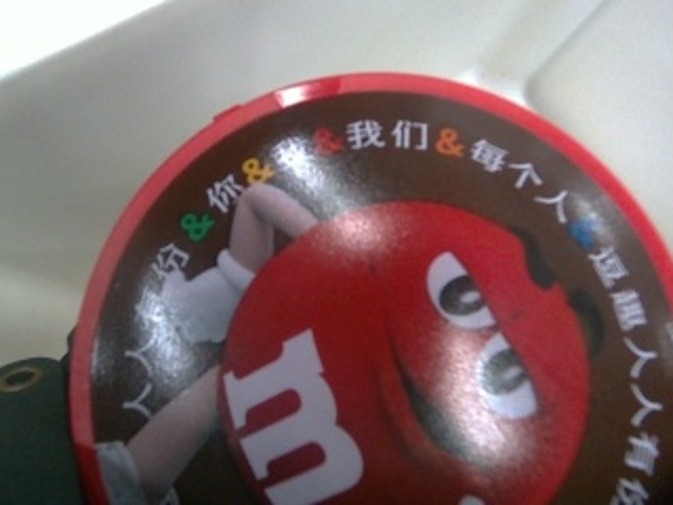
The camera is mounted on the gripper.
**Camera distance of pixel 49,167? Round it. Reply in plain English.**
The depth is 3 in.

**Depth of pixel 213,112 from the viewer? Round it. Reply in plain English.**
That's 3 in.

**At what distance from the camera does pixel 446,22 appear? Round it. Reply in plain English.**
Roughly 4 in.

**Report the point-to-point distance between pixel 213,112 and the round red-rimmed candy tin @ 392,306. Round it. Reply in plain English.**
Around 2 in.

**Estimate depth: pixel 470,129. Round it. Reply in plain English.**
Approximately 3 in.

